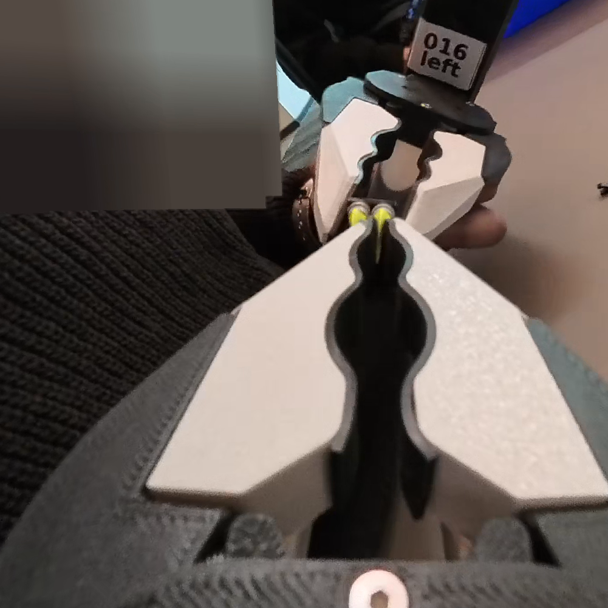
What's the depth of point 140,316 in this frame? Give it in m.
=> Roughly 0.228m.
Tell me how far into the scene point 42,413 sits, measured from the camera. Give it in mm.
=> Somewhere near 191mm.
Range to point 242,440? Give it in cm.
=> 7.5cm from the camera.
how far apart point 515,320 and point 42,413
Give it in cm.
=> 16.7cm or so.
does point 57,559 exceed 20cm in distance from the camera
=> Nope.
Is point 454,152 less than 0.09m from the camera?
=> Nope.
